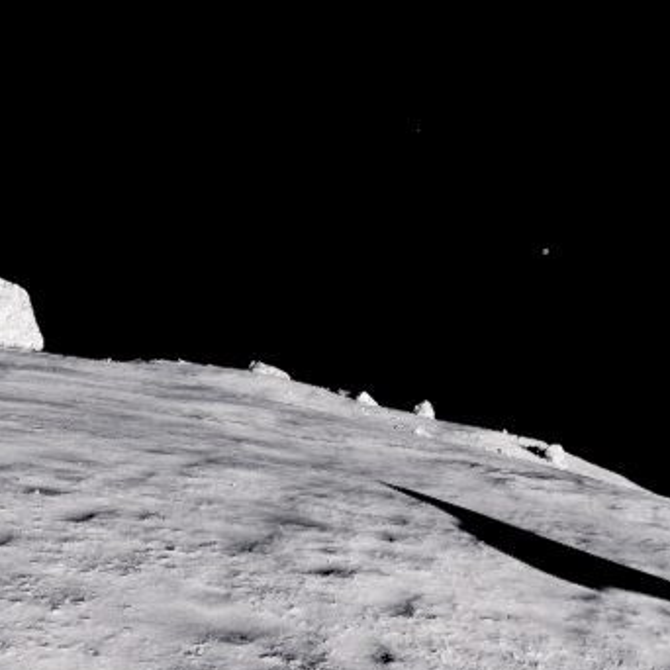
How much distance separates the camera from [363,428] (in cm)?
2719

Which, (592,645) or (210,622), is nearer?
(210,622)

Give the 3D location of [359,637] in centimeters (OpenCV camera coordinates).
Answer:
(23, 304, 592)

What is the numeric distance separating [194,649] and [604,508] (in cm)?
1644

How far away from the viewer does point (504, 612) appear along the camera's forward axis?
7.69 meters

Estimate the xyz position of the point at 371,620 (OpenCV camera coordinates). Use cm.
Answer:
(38, 309, 643)

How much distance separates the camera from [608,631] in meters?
7.91

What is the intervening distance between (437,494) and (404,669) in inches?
401

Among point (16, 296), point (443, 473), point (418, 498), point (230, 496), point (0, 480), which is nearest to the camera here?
point (0, 480)

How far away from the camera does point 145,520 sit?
7874 millimetres

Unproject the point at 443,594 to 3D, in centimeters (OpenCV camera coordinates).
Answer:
(136, 336, 780)

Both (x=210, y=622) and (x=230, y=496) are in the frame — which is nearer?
(x=210, y=622)

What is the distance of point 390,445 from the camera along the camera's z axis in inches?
905

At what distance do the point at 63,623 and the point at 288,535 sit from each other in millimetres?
4261

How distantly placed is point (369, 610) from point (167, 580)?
2.25 metres

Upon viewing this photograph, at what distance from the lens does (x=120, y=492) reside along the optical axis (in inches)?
347

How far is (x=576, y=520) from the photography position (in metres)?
16.0

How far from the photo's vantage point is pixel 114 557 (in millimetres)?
6395

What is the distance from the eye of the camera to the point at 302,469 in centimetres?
1466

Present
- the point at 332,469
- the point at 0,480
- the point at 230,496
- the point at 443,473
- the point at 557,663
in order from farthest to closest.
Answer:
the point at 443,473 > the point at 332,469 > the point at 230,496 > the point at 0,480 > the point at 557,663

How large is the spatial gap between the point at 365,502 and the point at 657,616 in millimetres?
5078

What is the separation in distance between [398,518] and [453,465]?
10.3 metres

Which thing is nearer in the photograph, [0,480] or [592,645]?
[592,645]
